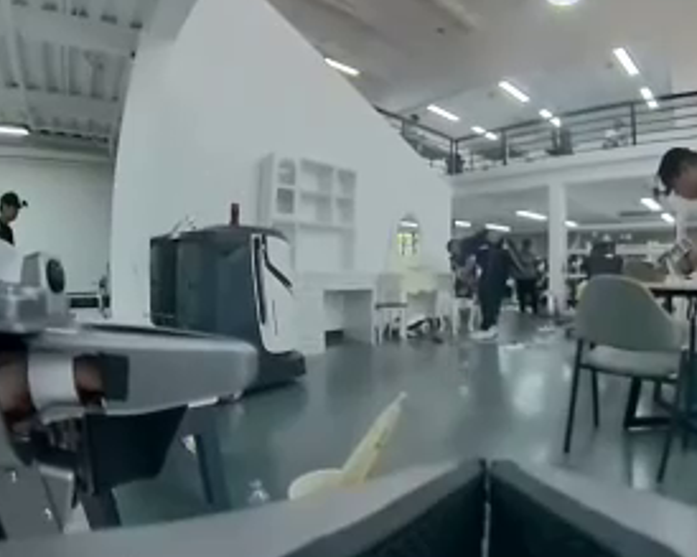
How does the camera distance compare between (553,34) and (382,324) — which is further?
(553,34)

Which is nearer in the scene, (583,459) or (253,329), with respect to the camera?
(583,459)

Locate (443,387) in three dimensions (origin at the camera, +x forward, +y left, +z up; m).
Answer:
(2.492, -0.610, -0.746)

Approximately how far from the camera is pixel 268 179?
3.753 m

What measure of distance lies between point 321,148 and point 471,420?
10.761 feet

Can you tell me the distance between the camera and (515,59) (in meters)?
6.375

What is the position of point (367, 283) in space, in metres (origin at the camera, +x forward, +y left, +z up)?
(4.021, -0.189, -0.053)

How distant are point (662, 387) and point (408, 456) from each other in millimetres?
1493

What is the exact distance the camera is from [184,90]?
322.8cm

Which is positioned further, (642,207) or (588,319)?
(642,207)

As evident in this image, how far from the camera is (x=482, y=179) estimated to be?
668.9 centimetres

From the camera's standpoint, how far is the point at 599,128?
17.754ft

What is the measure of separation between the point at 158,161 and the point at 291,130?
1368 mm

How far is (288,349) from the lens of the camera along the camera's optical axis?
268.6cm

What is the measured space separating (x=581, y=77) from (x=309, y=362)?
24.912 ft

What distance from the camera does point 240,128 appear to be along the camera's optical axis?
143.12 inches

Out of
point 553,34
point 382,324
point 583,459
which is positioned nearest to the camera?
point 583,459

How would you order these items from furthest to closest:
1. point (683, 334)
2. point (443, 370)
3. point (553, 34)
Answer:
1. point (553, 34)
2. point (443, 370)
3. point (683, 334)

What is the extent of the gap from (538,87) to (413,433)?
8251mm

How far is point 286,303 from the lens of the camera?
269.2 cm

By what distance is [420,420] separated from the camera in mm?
1983

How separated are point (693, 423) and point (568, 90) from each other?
26.611ft

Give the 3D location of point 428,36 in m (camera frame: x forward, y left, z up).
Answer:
(7.342, -1.383, 5.182)
